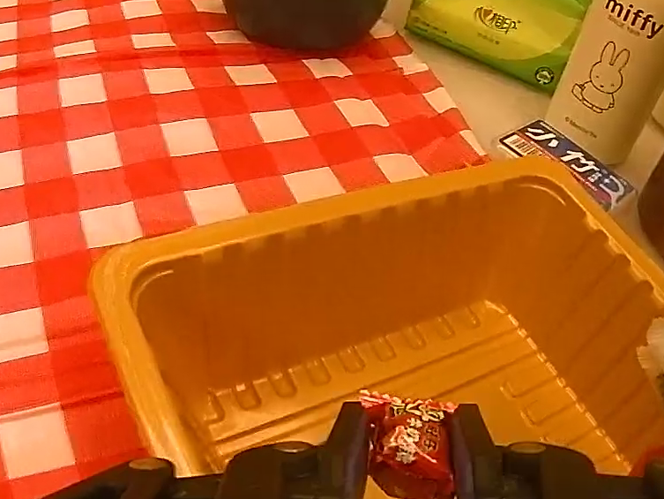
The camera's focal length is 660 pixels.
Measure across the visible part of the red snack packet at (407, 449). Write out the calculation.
Physical size ~ 2.1 cm
Edge pixels: (407, 400), (407, 498)
Size in the image = 498 - 400 = 98 px
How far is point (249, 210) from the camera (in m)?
0.318
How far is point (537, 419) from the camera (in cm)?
27.5
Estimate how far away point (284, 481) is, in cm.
9.3
